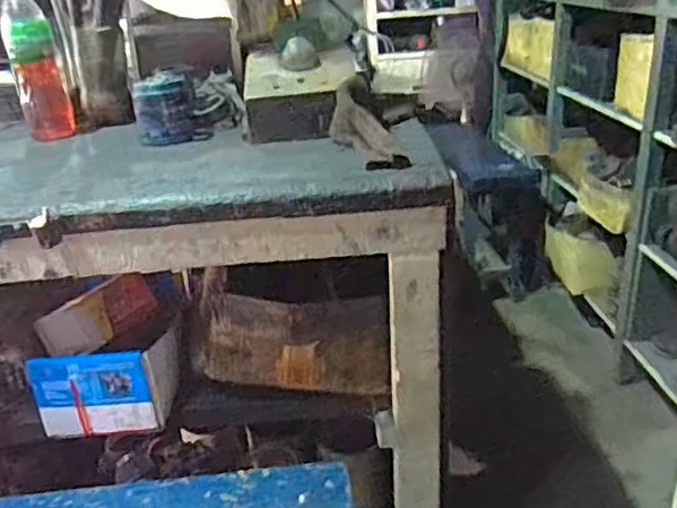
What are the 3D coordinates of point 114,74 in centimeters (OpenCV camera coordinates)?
(-42.8, -34.3, 127.5)

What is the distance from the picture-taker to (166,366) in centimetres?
106.6

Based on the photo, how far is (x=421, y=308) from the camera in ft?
3.158

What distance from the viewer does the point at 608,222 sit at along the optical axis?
1.760m

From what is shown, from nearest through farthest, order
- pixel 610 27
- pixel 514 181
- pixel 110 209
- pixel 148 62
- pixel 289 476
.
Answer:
pixel 110 209
pixel 289 476
pixel 148 62
pixel 610 27
pixel 514 181

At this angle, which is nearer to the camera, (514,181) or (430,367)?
(430,367)

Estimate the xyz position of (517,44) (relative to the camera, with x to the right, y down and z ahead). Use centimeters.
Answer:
(65.7, -76.9, 247.7)

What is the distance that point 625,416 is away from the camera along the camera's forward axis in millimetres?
1782

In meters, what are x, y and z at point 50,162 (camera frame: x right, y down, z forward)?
(-0.462, -0.147, 1.069)

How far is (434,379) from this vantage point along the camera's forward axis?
990mm

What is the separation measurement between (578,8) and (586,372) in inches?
44.05

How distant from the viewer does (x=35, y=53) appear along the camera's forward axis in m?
1.145

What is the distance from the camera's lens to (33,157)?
1091 mm

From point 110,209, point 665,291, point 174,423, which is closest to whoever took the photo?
point 110,209

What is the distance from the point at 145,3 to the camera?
1.301 meters

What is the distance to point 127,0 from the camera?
131.6 cm

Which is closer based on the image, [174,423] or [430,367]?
[430,367]

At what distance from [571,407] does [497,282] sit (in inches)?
26.74

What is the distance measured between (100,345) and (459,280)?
3.780 ft

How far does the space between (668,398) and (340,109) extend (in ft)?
3.743

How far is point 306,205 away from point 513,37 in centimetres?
191.6

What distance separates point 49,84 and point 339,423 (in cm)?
79.5

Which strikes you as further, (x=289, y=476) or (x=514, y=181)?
(x=514, y=181)
